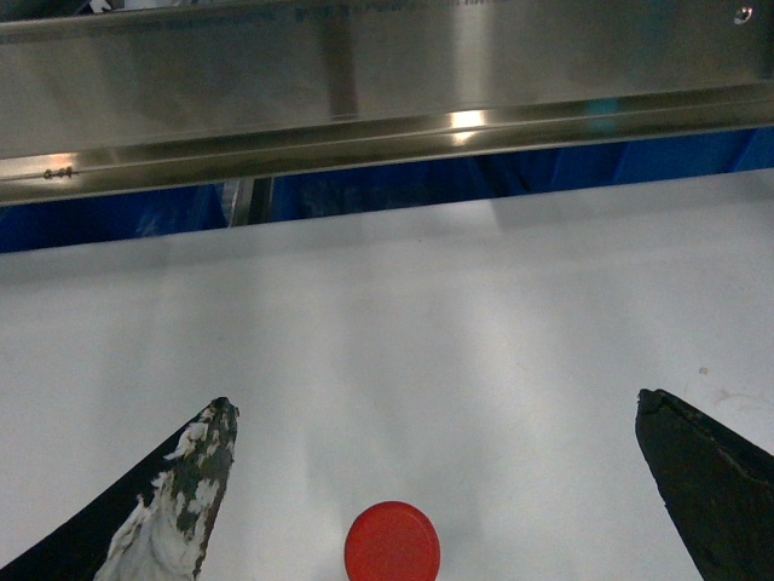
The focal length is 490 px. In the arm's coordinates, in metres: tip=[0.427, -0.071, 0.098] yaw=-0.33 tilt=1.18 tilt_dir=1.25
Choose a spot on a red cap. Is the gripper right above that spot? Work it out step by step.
Red cap: pixel (393, 544)
Going straight down, the gripper lands at: (428, 532)
Error right in the image ≈ -0.015 m
Error up in the image ≈ -0.004 m
Image right, in the arm's axes = (cos(yaw), sin(yaw)) = (cos(-0.33), sin(-0.33)) = (0.946, -0.324)
Image up, in the arm's axes = (-sin(yaw), cos(yaw)) = (0.324, 0.946)
Move = error right × image right + error up × image up = -0.015 × (0.946, -0.324) + (-0.004) × (0.324, 0.946) = (-0.015, 0.001) m
Target = tip + move = (0.427, -0.071) + (-0.015, 0.001) = (0.412, -0.070) m
Length of the move = √((-0.015)² + 0.001²) = 0.015 m
Lined up (within 0.02 m)? 0.015 < 0.02, so yes
